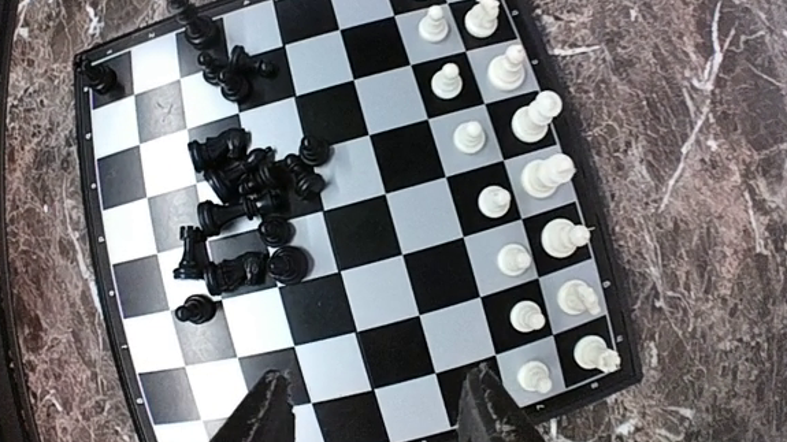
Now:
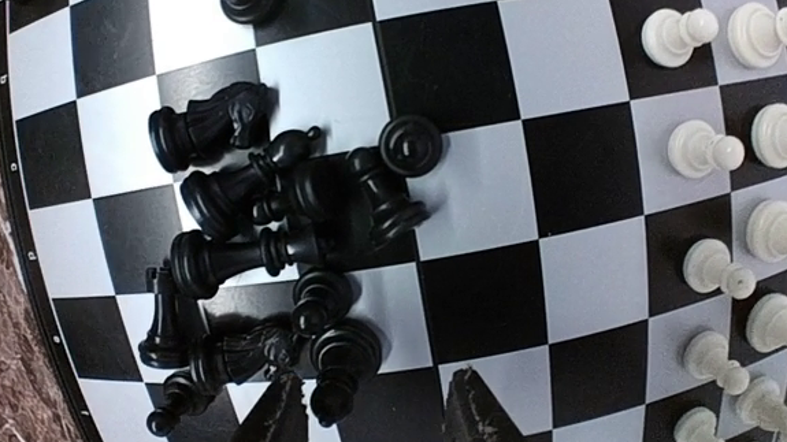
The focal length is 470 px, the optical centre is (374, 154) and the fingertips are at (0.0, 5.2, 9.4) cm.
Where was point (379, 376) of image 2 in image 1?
[309, 281]
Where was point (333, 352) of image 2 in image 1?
[281, 257]
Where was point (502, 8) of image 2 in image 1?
[357, 83]
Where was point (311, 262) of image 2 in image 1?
[268, 210]
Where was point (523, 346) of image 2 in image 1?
[387, 256]
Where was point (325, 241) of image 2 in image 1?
[275, 200]
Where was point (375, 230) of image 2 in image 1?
[298, 187]
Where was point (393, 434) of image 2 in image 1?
[319, 323]
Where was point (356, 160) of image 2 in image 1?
[288, 159]
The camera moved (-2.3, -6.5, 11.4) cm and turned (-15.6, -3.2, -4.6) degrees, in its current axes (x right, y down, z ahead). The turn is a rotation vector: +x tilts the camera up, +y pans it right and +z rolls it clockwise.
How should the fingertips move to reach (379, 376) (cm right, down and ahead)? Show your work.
Match in image 1: (309, 281)
Lens distortion: significant, but it mostly cancels in the depth
Corrected for the turn = (309, 281) rotated by (15.6, 3.2, 4.6) degrees = (333, 145)
Disparity in y = 145 - 376 = -231 px
Pixels from centre = 145 - 154 = -9 px
Depth = (focal length * move down - pixels from centre * move ahead) / disparity = (470 * (-6.5) - (-9) * 11.4) / (-231) = (-3055 - (-102.6)) / (-231) = -2952.4 / (-231) = 12.8 cm
Right of the camera ≈ 0.1 cm
Down from the camera ≈ 6.5 cm
From the fingertips = (right, down, depth) - fingertips = (0.1, 6.5, 12.8) - (0.0, 5.2, 9.4) = (0.1, 1.3, 3.4) cm
Between the fingers? no
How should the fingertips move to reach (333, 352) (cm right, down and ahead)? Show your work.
Match in image 1: (281, 257)
Lens distortion: small
Corrected for the turn = (281, 257) rotated by (15.6, 3.2, 4.6) degrees = (307, 121)
Disparity in y = 121 - 352 = -231 px
Pixels from centre = 121 - 154 = -33 px
Depth = (focal length * move down - pixels from centre * move ahead) / disparity = (470 * (-6.5) - (-33) * 11.4) / (-231) = (-3055 - (-376.2)) / (-231) = -2678.8 / (-231) = 11.6 cm
Right of the camera ≈ -1.1 cm
Down from the camera ≈ 5.2 cm
From the fingertips = (right, down, depth) - fingertips = (-1.1, 5.2, 11.6) - (0.0, 5.2, 9.4) = (-1.1, 0.0, 2.2) cm
Between the fingers? no
